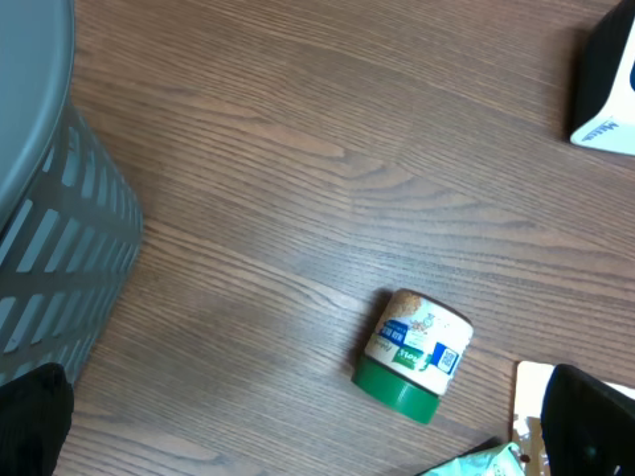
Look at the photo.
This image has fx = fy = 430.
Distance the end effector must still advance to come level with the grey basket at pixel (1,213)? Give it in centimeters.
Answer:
2.1 cm
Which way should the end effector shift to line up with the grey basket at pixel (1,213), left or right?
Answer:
Left
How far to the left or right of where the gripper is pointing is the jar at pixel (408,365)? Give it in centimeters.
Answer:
8.7 cm to the right
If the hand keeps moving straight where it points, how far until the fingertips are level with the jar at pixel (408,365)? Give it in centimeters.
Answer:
16.5 cm
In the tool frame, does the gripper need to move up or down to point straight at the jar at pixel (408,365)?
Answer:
Down
